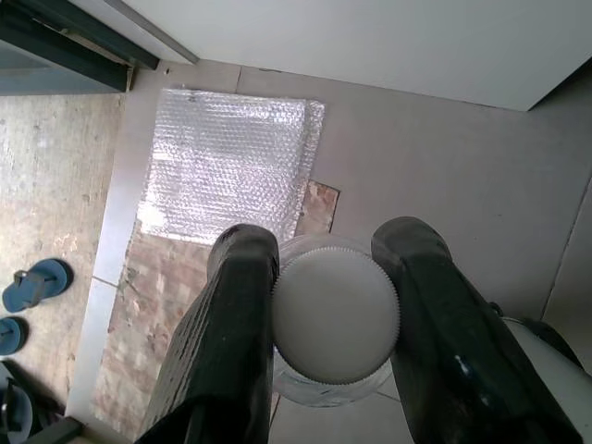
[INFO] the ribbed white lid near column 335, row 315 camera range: 8 cm
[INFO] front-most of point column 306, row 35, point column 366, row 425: point column 306, row 35
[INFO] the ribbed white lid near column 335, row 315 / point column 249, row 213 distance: 61 cm
